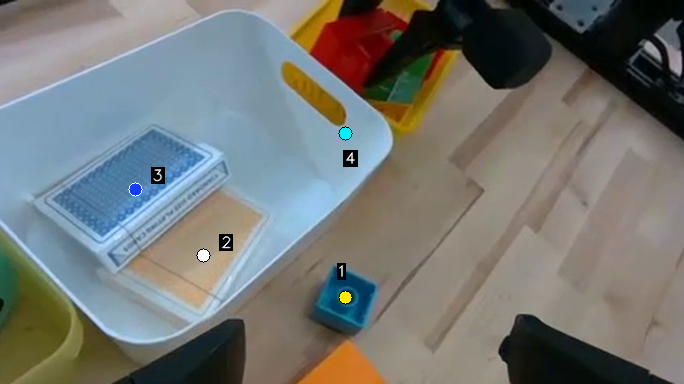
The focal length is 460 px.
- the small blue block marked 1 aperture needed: 3.4 cm
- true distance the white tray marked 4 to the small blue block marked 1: 10.7 cm
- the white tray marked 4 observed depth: 29.7 cm
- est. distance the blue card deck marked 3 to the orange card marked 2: 5.2 cm
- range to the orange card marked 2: 26.6 cm
